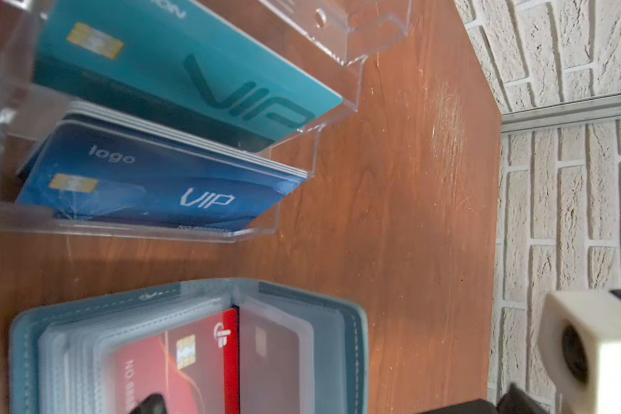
Operator: Would a camera move just long enough to touch the thin credit card near (138,51) be too short to touch the red credit card near (181,363)?
Options: yes | no
Robot: yes
Operator: Flicking between left and right images of a stereo camera here, which would appear to jump less: the thin credit card near (138,51) or the red credit card near (181,363)?
Options: the red credit card | the thin credit card
Robot: the red credit card
